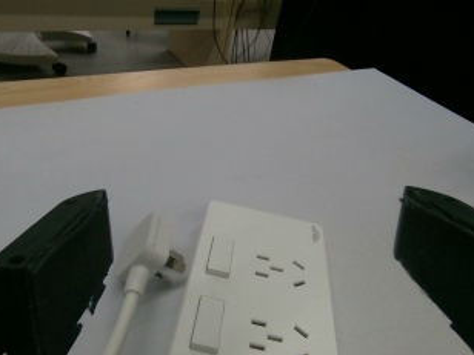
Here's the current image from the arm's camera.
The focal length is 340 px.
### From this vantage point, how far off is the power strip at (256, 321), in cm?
17.8 centimeters

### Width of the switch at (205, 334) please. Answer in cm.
1.3 centimeters

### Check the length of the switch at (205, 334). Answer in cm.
2.8 centimeters

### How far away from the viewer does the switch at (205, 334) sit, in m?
0.165 meters

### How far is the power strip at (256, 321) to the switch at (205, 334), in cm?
2.9 centimeters

